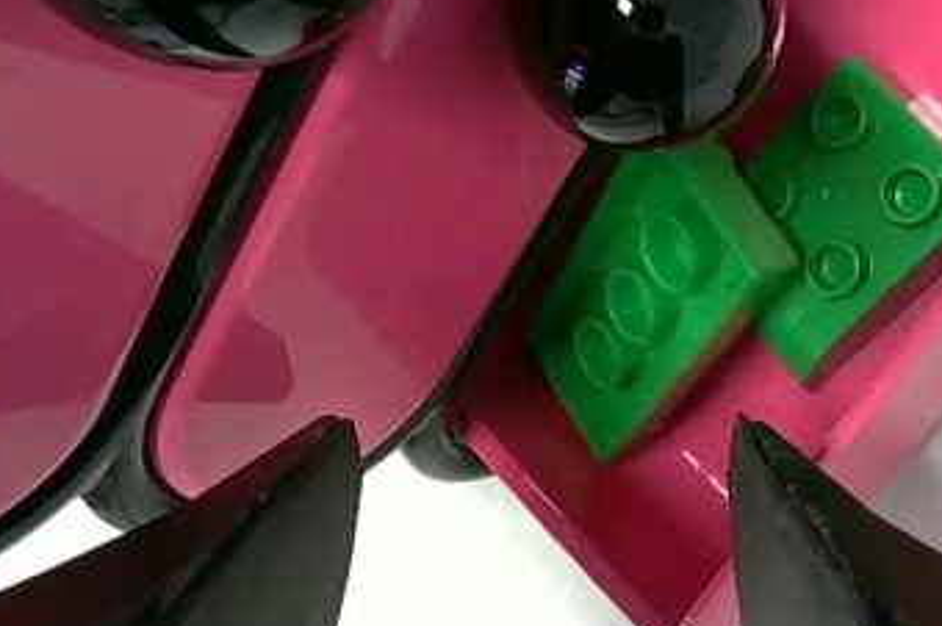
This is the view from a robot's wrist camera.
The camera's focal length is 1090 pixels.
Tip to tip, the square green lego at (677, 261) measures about 5.2 centimeters.
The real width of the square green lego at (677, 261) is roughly 3.3 centimeters.
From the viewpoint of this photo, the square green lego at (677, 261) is 18.3 centimeters away.
